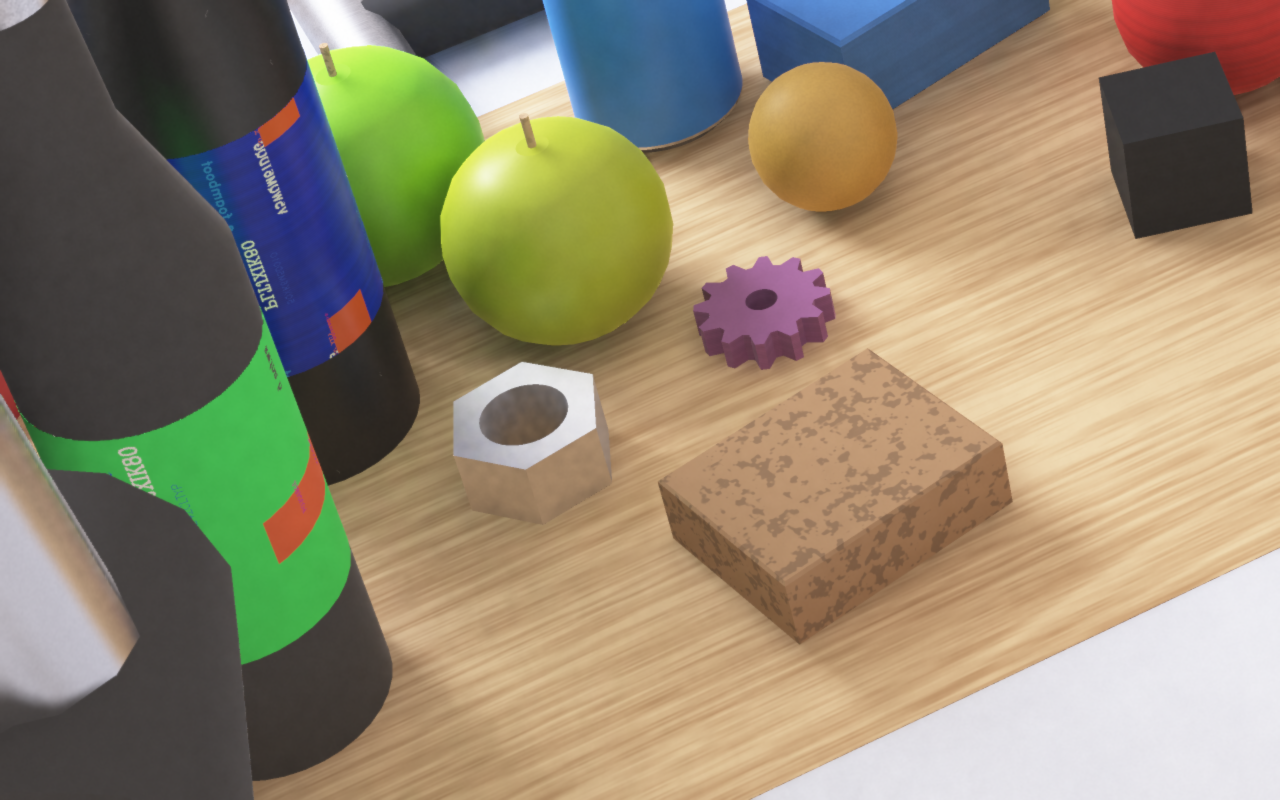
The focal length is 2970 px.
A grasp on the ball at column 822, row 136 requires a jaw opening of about 4.2 cm.
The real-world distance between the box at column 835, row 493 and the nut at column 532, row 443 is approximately 8.8 cm.
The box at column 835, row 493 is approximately 7.4 cm in width.
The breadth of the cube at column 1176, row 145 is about 4.0 cm.
